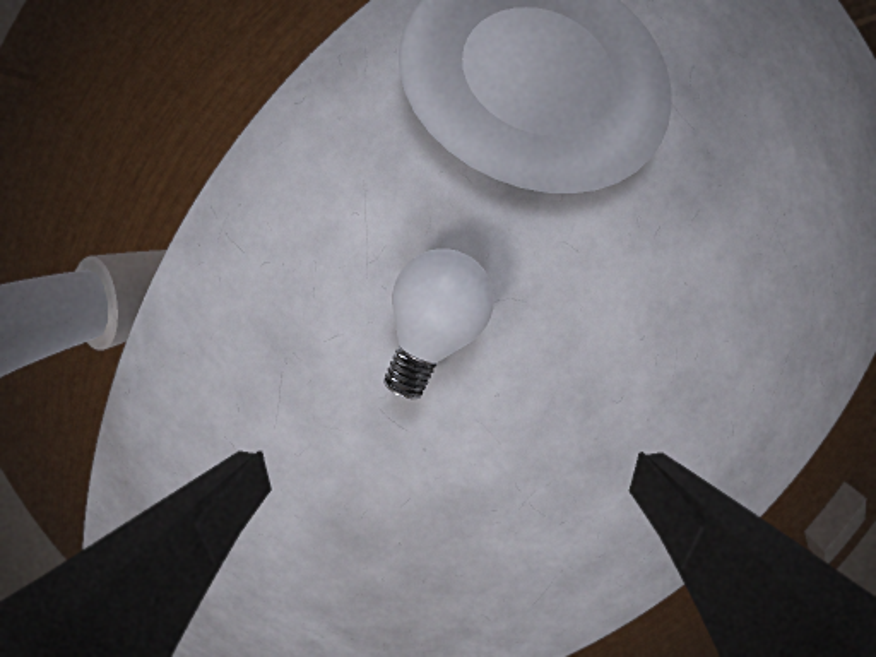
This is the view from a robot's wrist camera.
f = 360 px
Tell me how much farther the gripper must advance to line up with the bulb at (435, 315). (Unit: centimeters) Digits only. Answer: 10.0
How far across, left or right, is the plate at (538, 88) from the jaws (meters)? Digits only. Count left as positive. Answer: -0.057
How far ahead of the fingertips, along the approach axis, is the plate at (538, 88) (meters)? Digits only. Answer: 0.150
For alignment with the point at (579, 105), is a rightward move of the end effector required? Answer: yes
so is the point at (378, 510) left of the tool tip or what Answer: yes
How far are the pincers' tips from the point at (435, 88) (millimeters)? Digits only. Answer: 217
